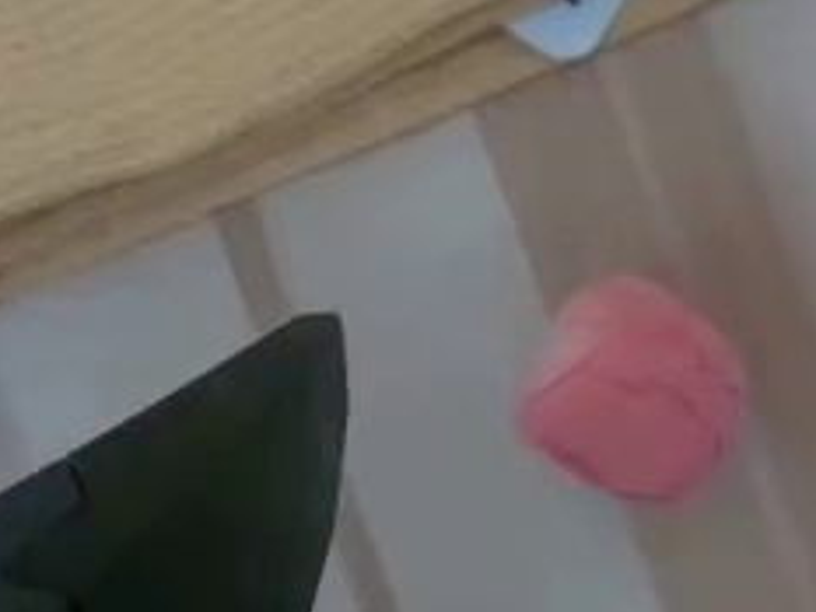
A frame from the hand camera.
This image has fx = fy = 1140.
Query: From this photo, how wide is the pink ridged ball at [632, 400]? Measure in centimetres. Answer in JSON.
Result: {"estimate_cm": 2.6}
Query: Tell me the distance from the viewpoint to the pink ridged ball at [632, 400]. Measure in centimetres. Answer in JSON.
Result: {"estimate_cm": 14.1}
